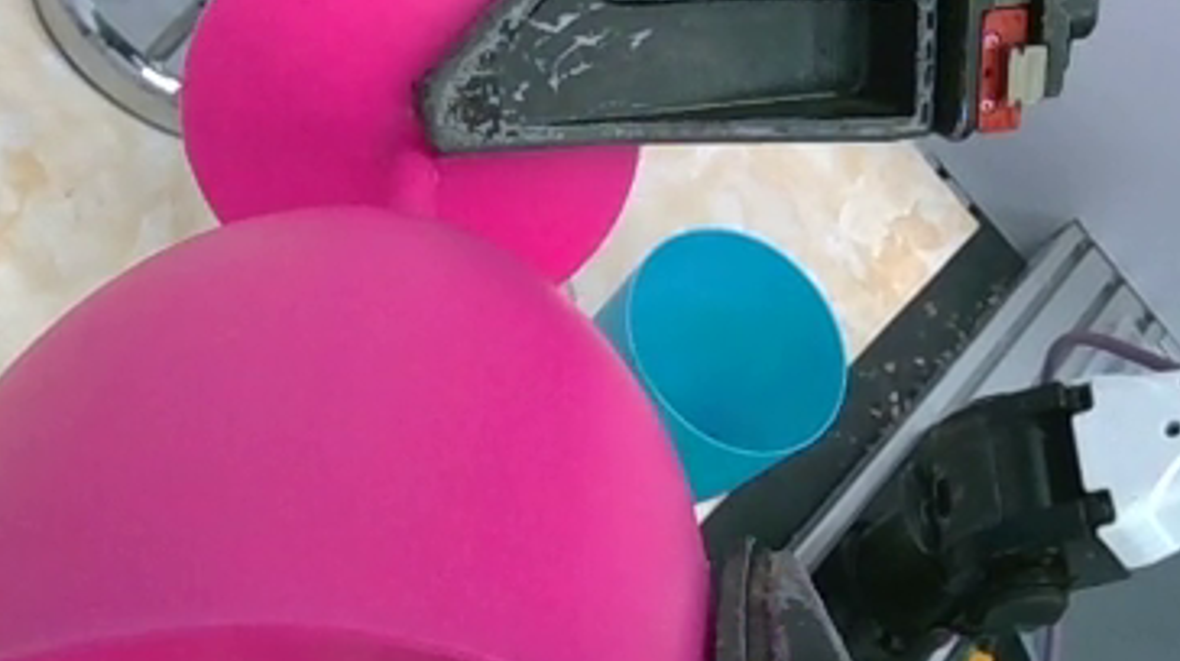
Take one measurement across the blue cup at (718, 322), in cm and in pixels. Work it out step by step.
True size: about 8.1 cm
Edges: (671, 238), (789, 451)
Size in pixels = sqrt((789 - 671)^2 + (451 - 238)^2) = 244 px
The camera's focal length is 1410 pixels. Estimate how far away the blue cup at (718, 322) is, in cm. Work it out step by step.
Distance = focal length * true size / size in pixels = 1410 * 8.1 / 244 = 46.8 cm
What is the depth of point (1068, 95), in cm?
82.4
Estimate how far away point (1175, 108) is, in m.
0.79
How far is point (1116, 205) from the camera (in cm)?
84.5
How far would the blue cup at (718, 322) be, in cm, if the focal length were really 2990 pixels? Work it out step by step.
Distance = focal length * true size / size in pixels = 2990 * 8.1 / 244 = 99.3 cm
